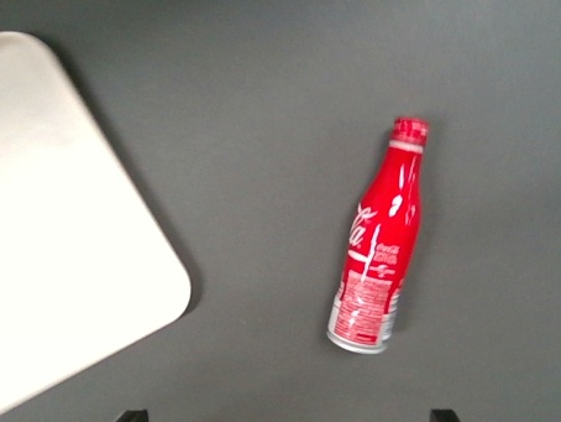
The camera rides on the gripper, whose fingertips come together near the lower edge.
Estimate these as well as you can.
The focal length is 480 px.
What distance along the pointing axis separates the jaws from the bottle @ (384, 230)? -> 0.22 meters in the pointing direction.
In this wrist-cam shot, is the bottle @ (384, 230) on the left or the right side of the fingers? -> It's right for the bottle @ (384, 230).
